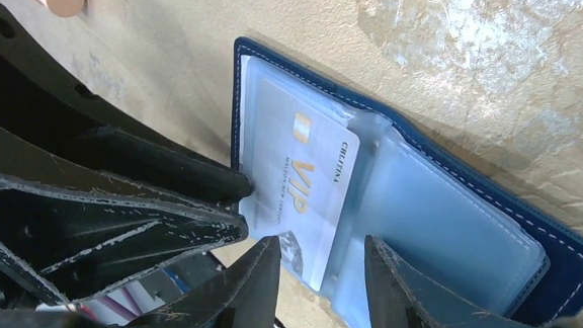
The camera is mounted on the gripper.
sideways offset the wallet at (569, 263) vs gripper
Tell me briefly.
=> For the wallet at (569, 263): 69 mm right.
sideways offset the card at (311, 186) vs gripper
Tell me briefly.
=> For the card at (311, 186): 4 mm left.
